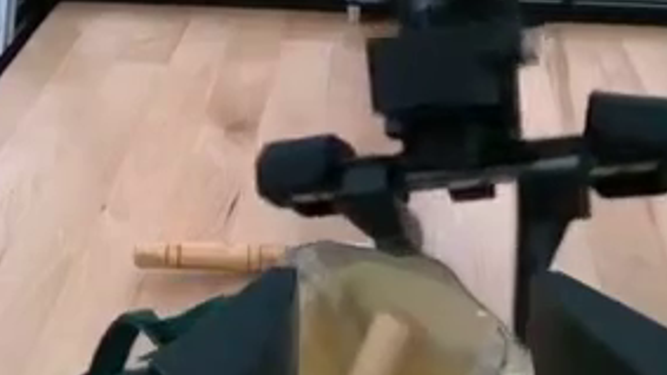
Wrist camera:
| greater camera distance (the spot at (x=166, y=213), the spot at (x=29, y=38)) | the spot at (x=29, y=38) |
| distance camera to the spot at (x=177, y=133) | 58.4 centimeters |
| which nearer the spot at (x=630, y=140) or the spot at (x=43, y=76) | the spot at (x=630, y=140) |
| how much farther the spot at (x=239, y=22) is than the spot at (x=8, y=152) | 14.5 centimeters |
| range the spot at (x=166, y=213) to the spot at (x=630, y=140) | 31.1 centimeters |
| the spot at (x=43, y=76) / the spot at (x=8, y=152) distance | 10.4 centimeters |
